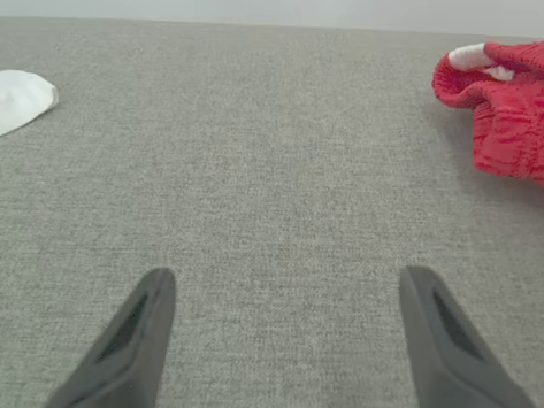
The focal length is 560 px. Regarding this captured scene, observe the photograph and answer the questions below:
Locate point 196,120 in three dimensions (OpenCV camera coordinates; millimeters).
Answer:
(-35, -39, 266)

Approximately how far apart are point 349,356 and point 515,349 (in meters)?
0.051

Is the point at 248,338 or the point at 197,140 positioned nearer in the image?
the point at 248,338

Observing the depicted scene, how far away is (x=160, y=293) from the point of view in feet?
0.337

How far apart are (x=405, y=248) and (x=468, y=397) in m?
0.123

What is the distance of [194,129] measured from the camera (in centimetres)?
25.9

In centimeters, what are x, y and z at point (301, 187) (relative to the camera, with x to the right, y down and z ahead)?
(1.2, -0.6, 22.2)

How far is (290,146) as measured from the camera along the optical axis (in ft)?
0.810

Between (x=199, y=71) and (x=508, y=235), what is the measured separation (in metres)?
0.187

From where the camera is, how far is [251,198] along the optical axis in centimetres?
21.8

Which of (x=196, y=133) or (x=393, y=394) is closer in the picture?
(x=393, y=394)

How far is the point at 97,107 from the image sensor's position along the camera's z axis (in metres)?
0.279

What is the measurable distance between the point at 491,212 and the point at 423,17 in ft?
1.338

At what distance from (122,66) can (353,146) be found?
0.494ft

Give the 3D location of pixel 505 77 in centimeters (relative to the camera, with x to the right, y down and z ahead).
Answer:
(9.7, -5.2, 23.4)

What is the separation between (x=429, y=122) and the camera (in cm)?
26.5

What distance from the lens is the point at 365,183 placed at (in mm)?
225

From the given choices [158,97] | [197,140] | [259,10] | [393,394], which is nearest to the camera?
[393,394]

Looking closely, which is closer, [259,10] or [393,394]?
[393,394]

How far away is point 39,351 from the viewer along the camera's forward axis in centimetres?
16.4

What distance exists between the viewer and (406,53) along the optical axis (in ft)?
1.114

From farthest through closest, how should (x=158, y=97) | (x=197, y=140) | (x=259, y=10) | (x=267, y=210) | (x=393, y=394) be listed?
(x=259, y=10) → (x=158, y=97) → (x=197, y=140) → (x=267, y=210) → (x=393, y=394)

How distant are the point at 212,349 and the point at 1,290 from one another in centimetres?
7.5
